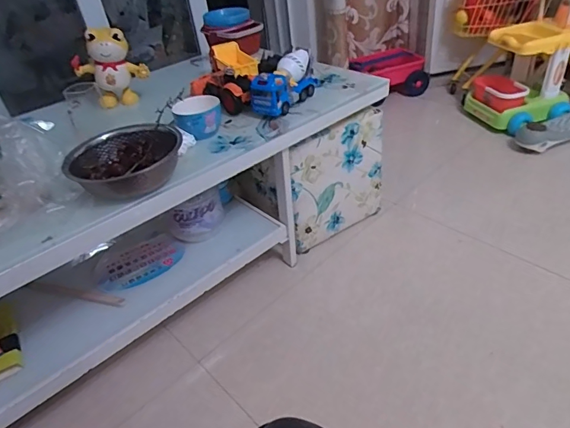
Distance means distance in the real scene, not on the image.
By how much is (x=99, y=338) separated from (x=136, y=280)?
0.162 meters

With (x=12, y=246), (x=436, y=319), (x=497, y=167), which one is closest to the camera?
(x=12, y=246)

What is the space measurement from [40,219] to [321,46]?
1625 millimetres

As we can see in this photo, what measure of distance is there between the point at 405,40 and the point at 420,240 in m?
1.374

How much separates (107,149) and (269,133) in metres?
0.344

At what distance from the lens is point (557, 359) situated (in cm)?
93.2

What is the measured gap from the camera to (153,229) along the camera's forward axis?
1.120 m

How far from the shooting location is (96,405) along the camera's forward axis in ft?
3.081

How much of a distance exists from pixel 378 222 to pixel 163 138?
764 millimetres

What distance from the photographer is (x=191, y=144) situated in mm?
928

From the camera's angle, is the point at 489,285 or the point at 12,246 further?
the point at 489,285

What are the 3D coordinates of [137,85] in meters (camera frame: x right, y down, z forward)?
(-0.421, -0.368, 1.212)

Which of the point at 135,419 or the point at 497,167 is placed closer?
the point at 135,419

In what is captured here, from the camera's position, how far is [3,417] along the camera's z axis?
79.3 centimetres

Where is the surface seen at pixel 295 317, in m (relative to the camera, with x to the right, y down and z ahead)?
(0.026, 0.264, 1.080)

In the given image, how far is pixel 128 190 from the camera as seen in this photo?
29.51 inches

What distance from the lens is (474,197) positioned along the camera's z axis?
1.443m

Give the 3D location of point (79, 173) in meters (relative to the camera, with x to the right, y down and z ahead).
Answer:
(-0.374, -0.074, 0.776)

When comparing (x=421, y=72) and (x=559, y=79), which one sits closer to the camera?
(x=559, y=79)

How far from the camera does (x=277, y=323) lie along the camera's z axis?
3.527 feet

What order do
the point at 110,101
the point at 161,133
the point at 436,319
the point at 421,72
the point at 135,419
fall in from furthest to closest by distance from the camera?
the point at 421,72
the point at 110,101
the point at 436,319
the point at 135,419
the point at 161,133

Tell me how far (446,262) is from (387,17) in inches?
57.03

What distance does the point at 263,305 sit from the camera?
3.659 ft
